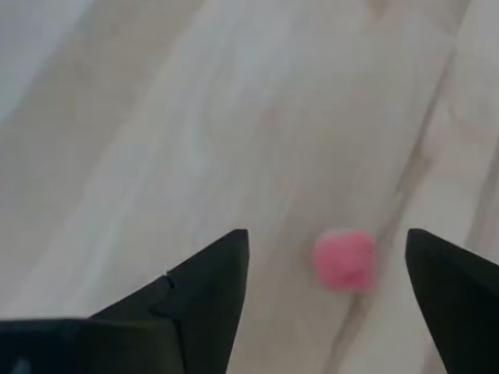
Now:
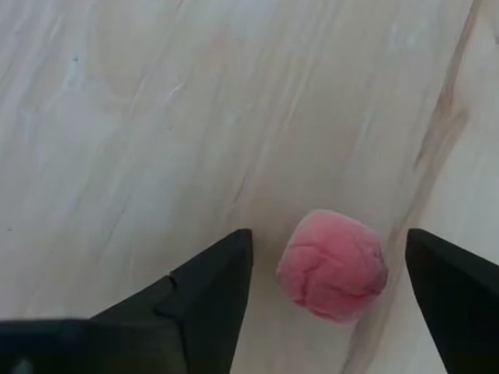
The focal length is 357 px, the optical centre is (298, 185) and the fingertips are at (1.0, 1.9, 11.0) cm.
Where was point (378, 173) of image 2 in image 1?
[369, 197]
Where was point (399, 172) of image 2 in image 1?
[384, 197]
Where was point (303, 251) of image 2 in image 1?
[323, 252]
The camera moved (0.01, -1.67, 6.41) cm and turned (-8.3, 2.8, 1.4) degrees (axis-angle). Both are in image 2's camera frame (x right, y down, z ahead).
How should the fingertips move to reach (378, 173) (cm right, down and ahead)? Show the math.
Same point in image 1: (369, 197)
Lens distortion: small
Corrected for the turn = (369, 197) rotated by (8.3, -2.8, -1.4) degrees = (351, 144)
Shift in y = 144 − 173 = -29 px
Pixels from centre = 144 − 185 = -41 px
Depth = (focal length × move down − pixels from centre × move ahead) ÷ shift = (357 × (-1.67) − (-41) × 6.41) ÷ (-29) = (-596.19 − (-262.81)) ÷ (-29) = -333.38 ÷ (-29) = 11.5 cm
Right of the camera = (x − centre x) × depth ÷ focal length = (378 − 298) × 11.5 ÷ 357 = 2.6 cm
Down from the camera = (y − centre y) × depth ÷ focal length = (173 − 185) × 11.5 ÷ 357 = -0.4 cm
Offset = (right, down, depth) − fingertips = (2.6, -0.4, 11.5) − (1.0, 1.9, 11.0) = (1.6, -2.3, 0.5) cm
Is that point where the fingertips would close? no
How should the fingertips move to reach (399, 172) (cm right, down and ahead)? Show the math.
Same point in image 1: (384, 197)
Lens distortion: small
Corrected for the turn = (384, 197) rotated by (8.3, -2.8, -1.4) degrees = (366, 143)
Shift in x = 366 − 399 = -33 px
Pixels from centre = 366 − 298 = 68 px
Depth = (focal length × move right − pixels from centre × move ahead) ÷ shift = (357 × 0.01 − 68 × 6.41) ÷ (-33) = (3.57 − 435.88) ÷ (-33) = -432.31 ÷ (-33) = 13.1 cm
Right of the camera = (x − centre x) × depth ÷ focal length = (399 − 298) × 13.1 ÷ 357 = 3.7 cm
Down from the camera = (y − centre y) × depth ÷ focal length = (172 − 185) × 13.1 ÷ 357 = -0.5 cm
Offset = (right, down, depth) − fingertips = (3.7, -0.5, 13.1) − (1.0, 1.9, 11.0) = (2.7, -2.4, 2.1) cm
Is that point where the fingertips would close? no
